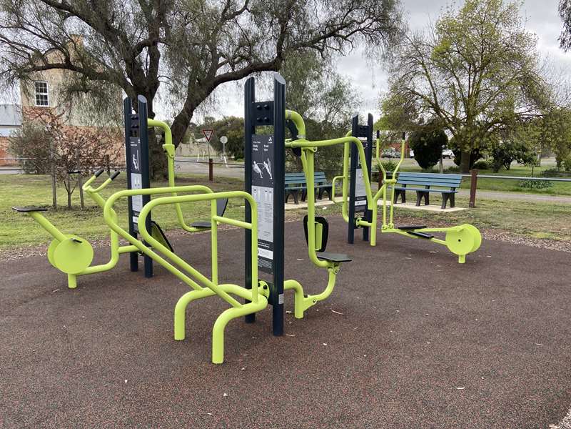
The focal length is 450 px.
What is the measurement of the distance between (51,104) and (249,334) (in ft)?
67.3

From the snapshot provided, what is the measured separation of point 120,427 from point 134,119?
3.16m

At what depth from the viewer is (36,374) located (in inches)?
103

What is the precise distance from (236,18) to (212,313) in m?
12.5

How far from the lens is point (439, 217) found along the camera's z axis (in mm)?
8891

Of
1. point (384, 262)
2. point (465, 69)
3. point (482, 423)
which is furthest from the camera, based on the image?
point (465, 69)

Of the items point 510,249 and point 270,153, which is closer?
point 270,153

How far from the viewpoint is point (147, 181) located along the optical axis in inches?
171

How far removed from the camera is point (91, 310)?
3.63 meters

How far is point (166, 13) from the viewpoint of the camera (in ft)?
39.1

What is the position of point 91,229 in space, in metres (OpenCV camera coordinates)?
(-3.07, 0.23, 7.14)

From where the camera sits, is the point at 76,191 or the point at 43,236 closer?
the point at 43,236

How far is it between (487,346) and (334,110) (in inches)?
502

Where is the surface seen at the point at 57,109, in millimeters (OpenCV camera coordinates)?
(-7219, -3333, 14242)

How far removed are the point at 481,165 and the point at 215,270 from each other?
78.4ft

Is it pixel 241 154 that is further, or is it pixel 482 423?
pixel 241 154

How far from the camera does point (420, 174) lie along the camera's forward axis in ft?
33.3

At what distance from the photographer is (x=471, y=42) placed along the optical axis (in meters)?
17.7

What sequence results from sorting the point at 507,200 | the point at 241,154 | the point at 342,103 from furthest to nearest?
1. the point at 241,154
2. the point at 342,103
3. the point at 507,200

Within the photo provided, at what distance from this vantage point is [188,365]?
2.72 meters

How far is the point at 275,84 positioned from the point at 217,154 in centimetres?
4803

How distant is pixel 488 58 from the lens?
17.4 meters

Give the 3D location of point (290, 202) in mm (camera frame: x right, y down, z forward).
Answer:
(124, -273, 10438)
